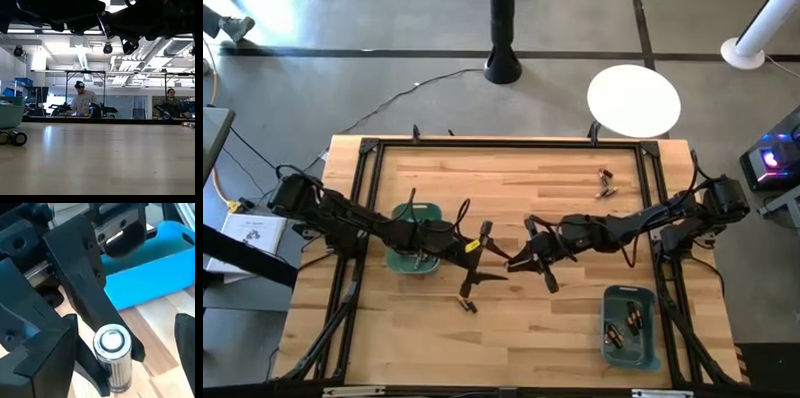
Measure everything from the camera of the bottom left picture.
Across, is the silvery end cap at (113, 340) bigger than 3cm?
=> No.
